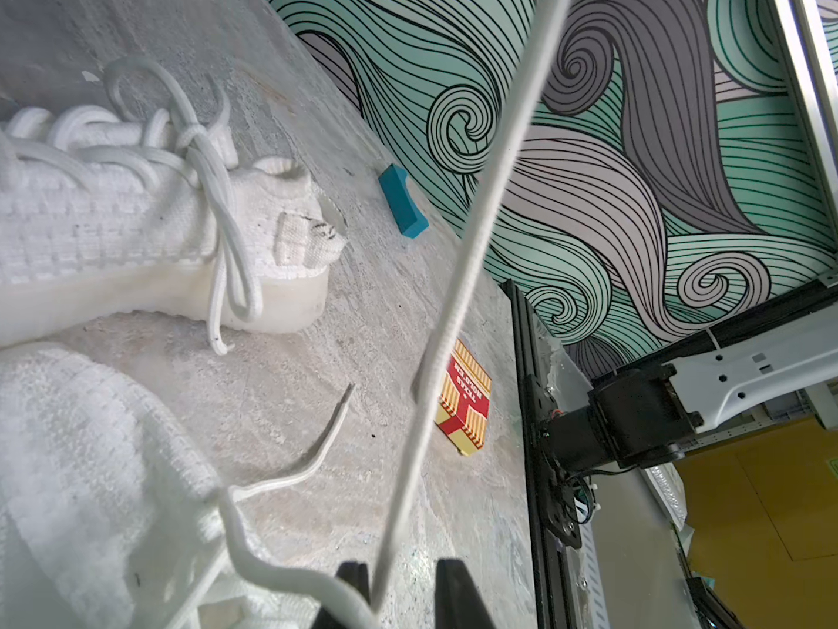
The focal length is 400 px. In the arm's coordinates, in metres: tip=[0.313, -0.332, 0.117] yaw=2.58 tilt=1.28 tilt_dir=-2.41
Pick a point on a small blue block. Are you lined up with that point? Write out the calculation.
Small blue block: at (410, 220)
Spot straight below the gripper: (273, 616)
Error right in the picture ~ 0.105 m
Error up in the picture ~ 0.376 m
Picture right, in the arm's axes = (cos(yaw), sin(yaw)) = (cos(2.58), sin(2.58)) = (-0.846, 0.533)
Picture up, in the arm's axes = (-sin(yaw), cos(yaw)) = (-0.533, -0.846)
Move = error right * picture right + error up * picture up = 0.105 * (-0.846, 0.533) + 0.376 * (-0.533, -0.846) = (-0.289, -0.262) m
Target = tip + move = (0.313, -0.332) + (-0.289, -0.262) = (0.024, -0.594) m
Distance to move = sqrt((-0.289)**2 + (-0.262)**2) = 0.390 m
Lined up (within 0.02 m)? 0.390 >= 0.02, so no
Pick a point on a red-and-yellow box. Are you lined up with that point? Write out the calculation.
Red-and-yellow box: at (465, 396)
Spot straight below the gripper: (273, 616)
Error right in the picture ~ 0.170 m
Error up in the picture ~ 0.182 m
Picture right, in the arm's axes = (cos(yaw), sin(yaw)) = (cos(2.58), sin(2.58)) = (-0.846, 0.533)
Picture up, in the arm's axes = (-sin(yaw), cos(yaw)) = (-0.533, -0.846)
Move = error right * picture right + error up * picture up = 0.170 * (-0.846, 0.533) + 0.182 * (-0.533, -0.846) = (-0.241, -0.063) m
Target = tip + move = (0.313, -0.332) + (-0.241, -0.063) = (0.072, -0.395) m
Distance to move = sqrt((-0.241)**2 + (-0.063)**2) = 0.249 m
Lined up (within 0.02 m)? 0.249 >= 0.02, so no
